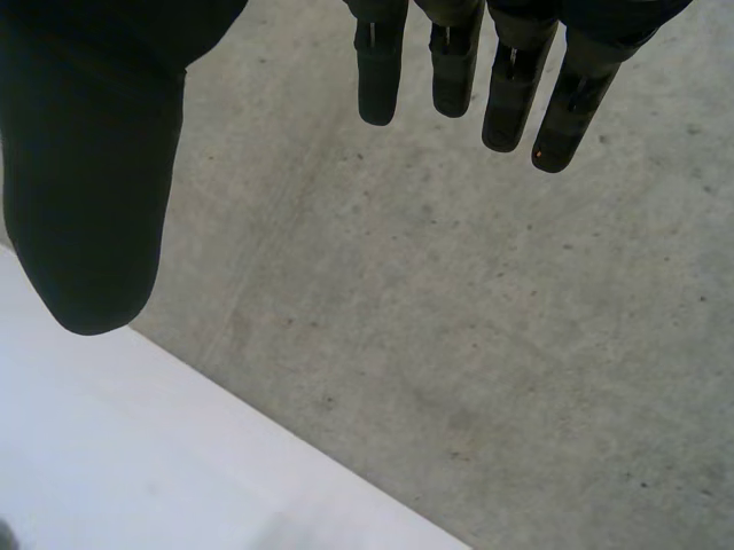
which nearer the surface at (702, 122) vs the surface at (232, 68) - The surface at (702, 122)
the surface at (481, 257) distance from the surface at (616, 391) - 0.260 metres
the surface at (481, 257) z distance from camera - 0.647 metres
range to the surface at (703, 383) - 0.595 metres
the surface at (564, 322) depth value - 0.628 metres
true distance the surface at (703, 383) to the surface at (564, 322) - 0.192 metres
